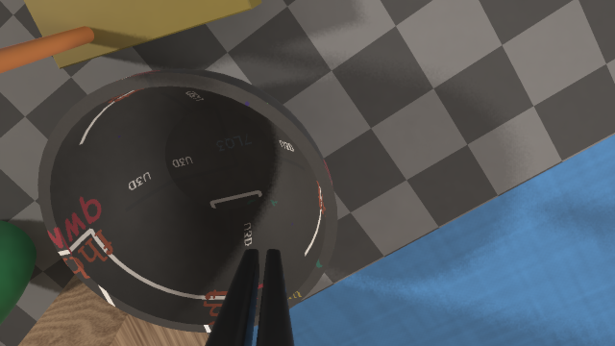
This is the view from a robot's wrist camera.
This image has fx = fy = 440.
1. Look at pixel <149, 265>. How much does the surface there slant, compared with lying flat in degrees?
72 deg
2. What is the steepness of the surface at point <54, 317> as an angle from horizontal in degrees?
90 deg
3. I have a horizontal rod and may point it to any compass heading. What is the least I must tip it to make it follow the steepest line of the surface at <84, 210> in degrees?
76 deg
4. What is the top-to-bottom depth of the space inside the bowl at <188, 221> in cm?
5 centimetres
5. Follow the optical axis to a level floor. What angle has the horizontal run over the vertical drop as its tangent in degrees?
26 deg
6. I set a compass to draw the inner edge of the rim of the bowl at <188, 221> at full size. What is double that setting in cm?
10 centimetres
